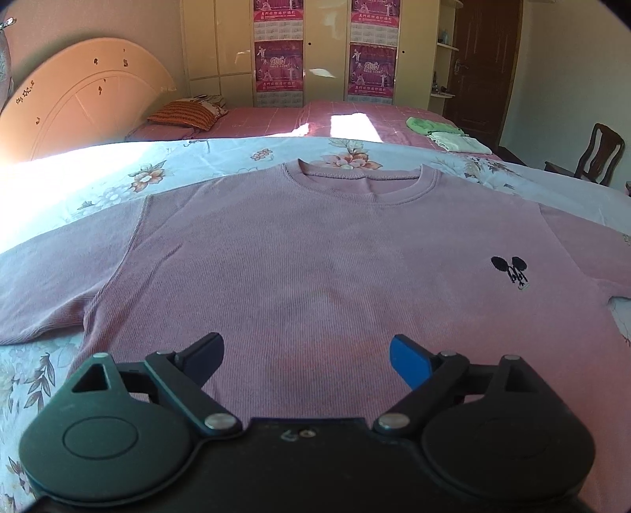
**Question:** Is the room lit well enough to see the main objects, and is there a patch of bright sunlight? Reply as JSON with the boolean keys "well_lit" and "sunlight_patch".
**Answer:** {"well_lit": true, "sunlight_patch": true}

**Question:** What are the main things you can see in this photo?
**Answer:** A pink top on a flowery sheet, a black gripper, a striped pillow, a headboard, cream cupboards with calendars, a brown door and a wooden chair.

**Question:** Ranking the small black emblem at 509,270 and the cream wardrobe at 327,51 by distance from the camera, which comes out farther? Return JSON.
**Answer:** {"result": "cream wardrobe"}

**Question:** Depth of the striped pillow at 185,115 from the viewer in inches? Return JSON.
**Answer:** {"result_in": 54.4}

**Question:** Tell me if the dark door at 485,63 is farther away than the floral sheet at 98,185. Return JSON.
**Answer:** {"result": true}

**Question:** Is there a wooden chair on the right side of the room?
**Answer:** Yes, a dark wooden chair stands on the right side.

